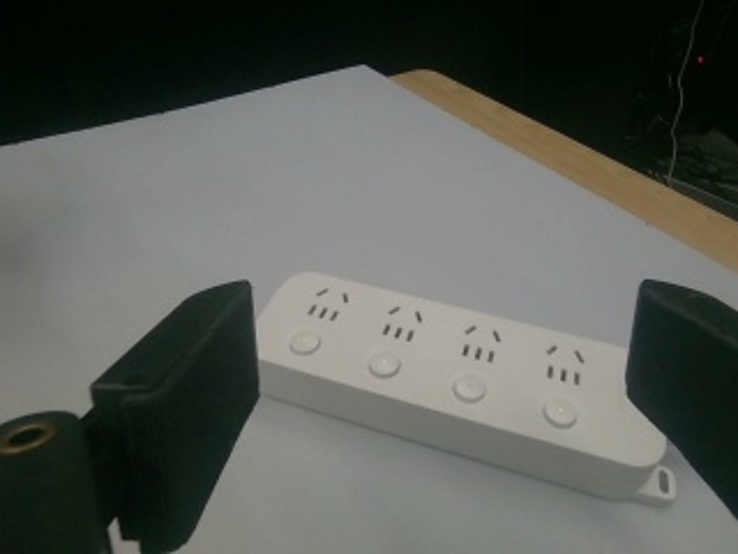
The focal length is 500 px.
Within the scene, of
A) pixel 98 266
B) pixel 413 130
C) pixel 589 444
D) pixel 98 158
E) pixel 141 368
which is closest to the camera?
pixel 141 368

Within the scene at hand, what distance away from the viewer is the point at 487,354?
0.248m

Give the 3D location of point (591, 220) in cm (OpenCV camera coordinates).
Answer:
(17.5, -4.4, 38.7)

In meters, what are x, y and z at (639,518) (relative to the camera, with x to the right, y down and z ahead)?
(0.122, 0.109, 0.220)

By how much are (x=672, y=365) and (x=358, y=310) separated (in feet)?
0.638

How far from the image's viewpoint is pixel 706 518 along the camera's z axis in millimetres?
220

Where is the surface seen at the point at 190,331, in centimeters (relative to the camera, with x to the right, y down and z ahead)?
(-2.7, 0.8, 7.8)

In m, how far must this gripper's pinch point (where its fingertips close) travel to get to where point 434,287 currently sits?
0.221

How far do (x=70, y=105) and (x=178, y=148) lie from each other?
0.140 meters

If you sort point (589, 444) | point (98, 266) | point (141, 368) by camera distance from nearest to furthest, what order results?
1. point (141, 368)
2. point (589, 444)
3. point (98, 266)

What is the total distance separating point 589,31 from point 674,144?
0.524m

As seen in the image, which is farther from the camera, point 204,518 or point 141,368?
point 204,518

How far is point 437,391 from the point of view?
0.232m

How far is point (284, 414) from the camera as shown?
10.25 inches

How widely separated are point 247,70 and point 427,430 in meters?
0.529

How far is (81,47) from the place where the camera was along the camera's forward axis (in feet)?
1.609

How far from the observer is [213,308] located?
0.085m

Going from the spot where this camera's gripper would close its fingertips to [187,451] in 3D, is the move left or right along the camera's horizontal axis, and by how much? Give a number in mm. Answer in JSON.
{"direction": "left", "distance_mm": 38}

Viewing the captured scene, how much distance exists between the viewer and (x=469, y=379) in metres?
0.236

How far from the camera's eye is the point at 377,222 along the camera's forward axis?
38.5 centimetres

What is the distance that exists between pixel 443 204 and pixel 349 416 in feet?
0.697

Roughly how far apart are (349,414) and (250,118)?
366 millimetres

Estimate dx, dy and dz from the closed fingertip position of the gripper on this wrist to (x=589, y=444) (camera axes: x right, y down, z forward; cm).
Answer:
(8.1, 6.5, 9.9)

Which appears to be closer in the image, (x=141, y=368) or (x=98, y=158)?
(x=141, y=368)

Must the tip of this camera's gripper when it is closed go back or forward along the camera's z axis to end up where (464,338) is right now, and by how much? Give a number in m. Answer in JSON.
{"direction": "forward", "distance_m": 0.144}

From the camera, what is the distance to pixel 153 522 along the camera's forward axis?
0.219 feet

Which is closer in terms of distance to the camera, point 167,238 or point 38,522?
point 38,522
